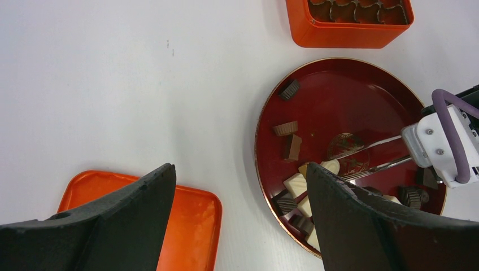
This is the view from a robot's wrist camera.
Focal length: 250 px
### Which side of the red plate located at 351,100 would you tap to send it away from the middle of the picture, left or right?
left

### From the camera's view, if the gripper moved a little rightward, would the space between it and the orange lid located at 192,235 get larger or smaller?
larger

